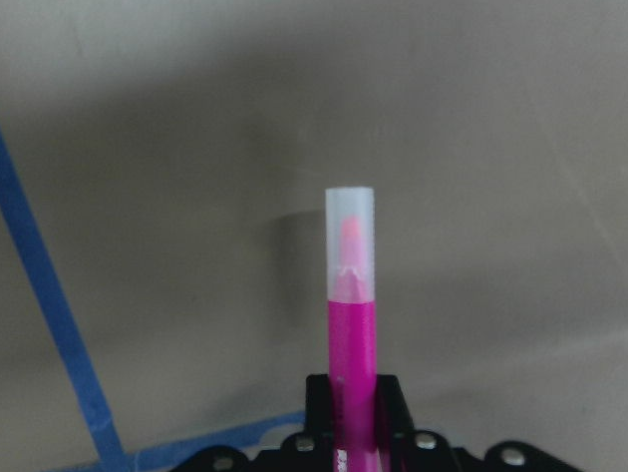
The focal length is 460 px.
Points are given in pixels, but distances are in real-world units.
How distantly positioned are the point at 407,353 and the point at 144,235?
109 mm

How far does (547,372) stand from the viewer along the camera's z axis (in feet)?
0.60

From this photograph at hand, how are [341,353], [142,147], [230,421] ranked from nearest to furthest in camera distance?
[341,353], [142,147], [230,421]

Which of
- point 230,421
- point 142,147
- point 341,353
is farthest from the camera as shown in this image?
point 230,421

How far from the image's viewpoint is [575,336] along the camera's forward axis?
182 millimetres

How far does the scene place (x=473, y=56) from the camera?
16.1 cm

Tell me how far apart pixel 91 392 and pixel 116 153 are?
92 millimetres

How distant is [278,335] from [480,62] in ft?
0.40

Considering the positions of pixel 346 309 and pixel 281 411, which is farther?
pixel 281 411

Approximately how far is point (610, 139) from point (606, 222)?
31 mm

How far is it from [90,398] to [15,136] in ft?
0.33

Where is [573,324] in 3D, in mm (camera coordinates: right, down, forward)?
(102, 35, 181)

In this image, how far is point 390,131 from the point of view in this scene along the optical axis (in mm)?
164

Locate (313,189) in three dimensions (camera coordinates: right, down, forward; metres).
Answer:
(0.000, -0.017, 0.167)

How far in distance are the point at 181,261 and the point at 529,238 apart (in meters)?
0.13

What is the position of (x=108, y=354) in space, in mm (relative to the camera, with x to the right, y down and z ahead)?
(-78, 45, 175)

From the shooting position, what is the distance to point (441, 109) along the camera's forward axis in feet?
0.54

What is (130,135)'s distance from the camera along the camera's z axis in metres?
0.16

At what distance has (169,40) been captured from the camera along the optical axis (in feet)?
0.51

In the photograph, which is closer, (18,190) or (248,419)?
(18,190)

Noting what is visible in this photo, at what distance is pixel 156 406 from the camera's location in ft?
0.59

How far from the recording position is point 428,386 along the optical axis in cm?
18.3
